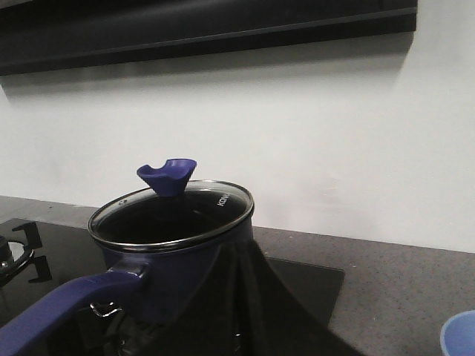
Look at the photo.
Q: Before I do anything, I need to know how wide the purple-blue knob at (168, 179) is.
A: I'd put it at 4.8 cm.
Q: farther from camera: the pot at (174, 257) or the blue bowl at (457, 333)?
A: Farther: the pot
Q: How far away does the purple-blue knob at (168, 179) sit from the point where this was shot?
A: I'd estimate 35.4 cm.
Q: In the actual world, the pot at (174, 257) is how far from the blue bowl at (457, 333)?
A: Looks like 21.9 cm.
